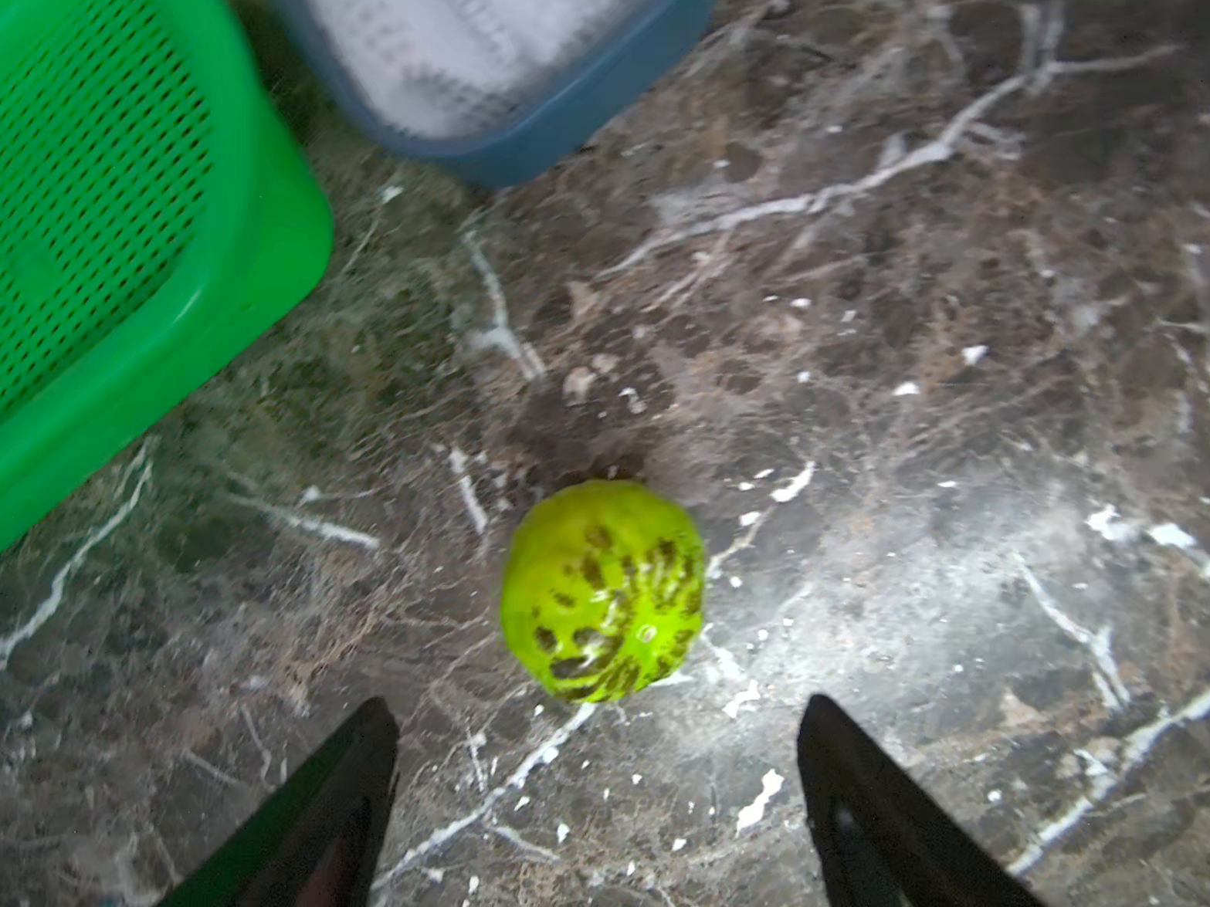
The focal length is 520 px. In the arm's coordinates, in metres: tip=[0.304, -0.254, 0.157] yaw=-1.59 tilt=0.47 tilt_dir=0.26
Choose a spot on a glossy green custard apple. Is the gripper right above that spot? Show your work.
Glossy green custard apple: at (602, 587)
Spot straight below the gripper: (622, 601)
Offset right in the picture ≈ -0.006 m
Offset up in the picture ≈ 0.004 m
Picture right, in the arm's axes = (cos(yaw), sin(yaw)) = (cos(-1.59), sin(-1.59)) = (-0.019, -1.000)
Picture up, in the arm's axes = (-sin(yaw), cos(yaw)) = (1.000, -0.019)
Move = offset right * picture right + offset up * picture up = -0.006 * (-0.019, -1.000) + 0.004 * (1.000, -0.019) = (0.004, 0.006) m
New position = tip + move = (0.304, -0.254) + (0.004, 0.006) = (0.308, -0.248) m
Length of the move = sqrt(0.004^2 + 0.006^2) = 0.007 m
Lined up (within 0.02 m)? 0.007 < 0.02, so yes
